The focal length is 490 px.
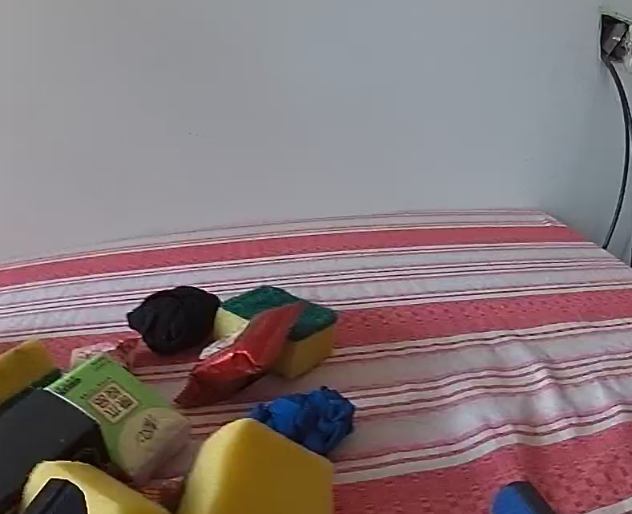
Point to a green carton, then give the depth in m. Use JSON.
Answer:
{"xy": [122, 422], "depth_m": 0.209}

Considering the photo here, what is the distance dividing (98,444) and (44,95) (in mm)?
413

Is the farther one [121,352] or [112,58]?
[112,58]

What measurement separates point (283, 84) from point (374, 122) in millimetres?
107

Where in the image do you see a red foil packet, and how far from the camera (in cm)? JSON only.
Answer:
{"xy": [243, 354], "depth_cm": 24.1}

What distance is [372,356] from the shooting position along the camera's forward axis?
0.308m

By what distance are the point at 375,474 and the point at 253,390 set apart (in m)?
0.092

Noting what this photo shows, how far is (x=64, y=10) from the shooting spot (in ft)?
1.360

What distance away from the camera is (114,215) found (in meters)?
0.513

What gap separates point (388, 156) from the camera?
0.548 meters

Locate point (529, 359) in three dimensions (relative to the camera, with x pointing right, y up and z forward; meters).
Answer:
(0.140, -0.063, 0.298)

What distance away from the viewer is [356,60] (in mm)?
499

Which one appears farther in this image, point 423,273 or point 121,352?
point 423,273

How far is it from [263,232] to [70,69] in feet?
0.894

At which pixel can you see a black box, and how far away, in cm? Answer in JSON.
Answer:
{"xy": [2, 479], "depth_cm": 14.9}

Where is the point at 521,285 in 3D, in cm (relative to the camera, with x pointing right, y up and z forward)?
(17.6, -1.9, 40.0)

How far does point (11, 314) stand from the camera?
0.380 m

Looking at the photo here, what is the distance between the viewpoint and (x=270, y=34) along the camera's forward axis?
1.549 feet

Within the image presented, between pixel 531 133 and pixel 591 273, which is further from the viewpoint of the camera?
pixel 531 133

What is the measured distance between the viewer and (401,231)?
51.7 cm
